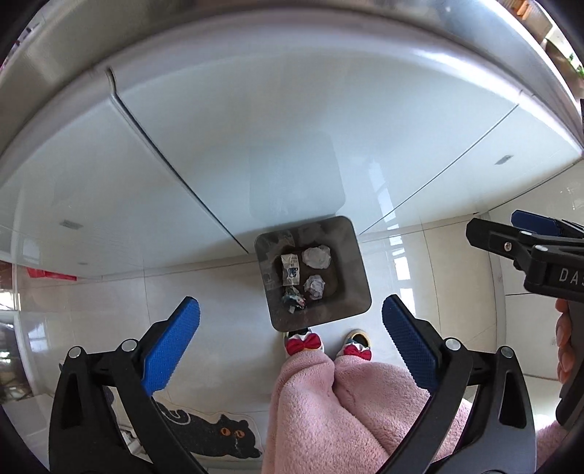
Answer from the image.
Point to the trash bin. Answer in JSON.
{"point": [356, 292]}
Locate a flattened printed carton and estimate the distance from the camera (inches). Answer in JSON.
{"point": [290, 268], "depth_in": 23.0}
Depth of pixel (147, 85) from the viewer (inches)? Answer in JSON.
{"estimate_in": 3.5}
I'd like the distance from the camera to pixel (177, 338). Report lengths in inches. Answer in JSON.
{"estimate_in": 3.2}
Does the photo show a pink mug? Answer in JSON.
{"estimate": false}
